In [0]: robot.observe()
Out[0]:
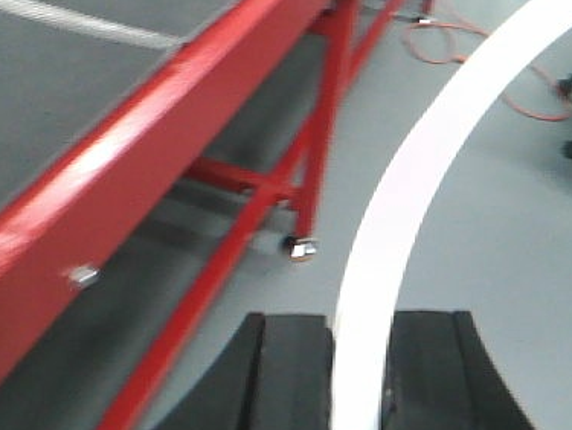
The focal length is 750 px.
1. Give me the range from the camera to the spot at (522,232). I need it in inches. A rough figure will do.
About 75 inches.
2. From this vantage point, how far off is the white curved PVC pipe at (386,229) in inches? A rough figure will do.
About 4 inches.
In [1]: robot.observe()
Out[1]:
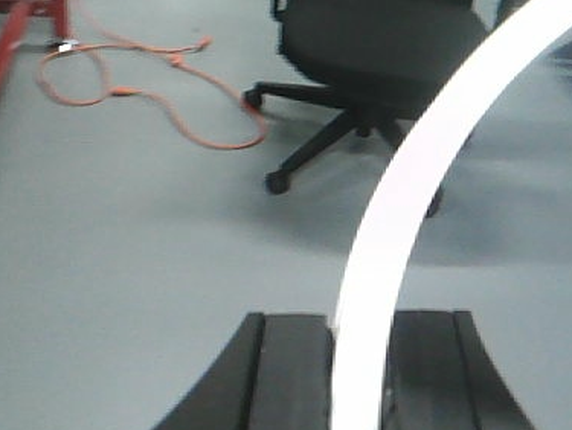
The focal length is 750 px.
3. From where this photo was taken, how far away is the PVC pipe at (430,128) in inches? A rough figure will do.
About 4 inches.
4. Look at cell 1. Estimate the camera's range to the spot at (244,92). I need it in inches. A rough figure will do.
About 84 inches.
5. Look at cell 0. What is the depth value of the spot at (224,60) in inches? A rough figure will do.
About 26 inches.
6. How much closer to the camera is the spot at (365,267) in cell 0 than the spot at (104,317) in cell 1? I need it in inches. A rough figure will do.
55 inches.
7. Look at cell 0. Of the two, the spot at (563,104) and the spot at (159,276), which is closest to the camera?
The spot at (159,276).
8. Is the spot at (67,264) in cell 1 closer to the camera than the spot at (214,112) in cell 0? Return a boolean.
False
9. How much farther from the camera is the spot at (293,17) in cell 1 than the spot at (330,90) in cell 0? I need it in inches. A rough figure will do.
9 inches.
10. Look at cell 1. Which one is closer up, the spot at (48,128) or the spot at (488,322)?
The spot at (488,322).
